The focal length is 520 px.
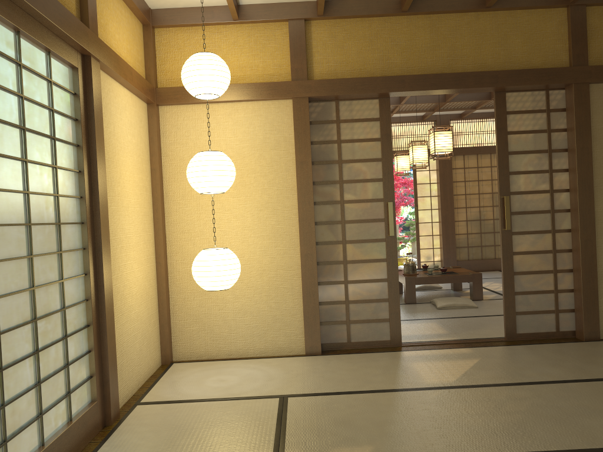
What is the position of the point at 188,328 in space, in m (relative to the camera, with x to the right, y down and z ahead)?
(-0.99, 0.89, 4.56)

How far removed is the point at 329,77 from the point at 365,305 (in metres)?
2.03

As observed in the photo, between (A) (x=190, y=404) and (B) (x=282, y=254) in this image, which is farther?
(B) (x=282, y=254)

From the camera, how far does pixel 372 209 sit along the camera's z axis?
4685 mm

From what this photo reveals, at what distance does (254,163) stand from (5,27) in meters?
2.42

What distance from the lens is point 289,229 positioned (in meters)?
4.55

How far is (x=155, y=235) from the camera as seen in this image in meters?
4.45

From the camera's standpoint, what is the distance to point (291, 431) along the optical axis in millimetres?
2903

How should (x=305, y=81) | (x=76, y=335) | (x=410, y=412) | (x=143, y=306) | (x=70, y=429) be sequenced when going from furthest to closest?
(x=305, y=81) > (x=143, y=306) > (x=410, y=412) > (x=76, y=335) > (x=70, y=429)

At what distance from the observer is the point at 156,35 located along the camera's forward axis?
178 inches

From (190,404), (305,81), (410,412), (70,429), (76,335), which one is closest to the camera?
(70,429)

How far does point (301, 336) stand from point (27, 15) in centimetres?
315

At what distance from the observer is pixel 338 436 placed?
2.81m

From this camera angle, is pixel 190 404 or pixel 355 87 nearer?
pixel 190 404

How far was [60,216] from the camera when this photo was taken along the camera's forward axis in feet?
9.01

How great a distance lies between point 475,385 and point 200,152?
8.22ft

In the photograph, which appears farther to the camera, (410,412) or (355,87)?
(355,87)

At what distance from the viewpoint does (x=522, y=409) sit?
3.05 m

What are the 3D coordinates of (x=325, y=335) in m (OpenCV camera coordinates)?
(0.22, 0.99, 4.70)

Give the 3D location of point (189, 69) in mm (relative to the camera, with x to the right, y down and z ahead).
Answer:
(-796, -1110, 3707)

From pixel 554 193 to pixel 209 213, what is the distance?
3.08 m

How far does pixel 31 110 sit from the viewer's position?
8.28 ft

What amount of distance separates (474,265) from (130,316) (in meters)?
7.61
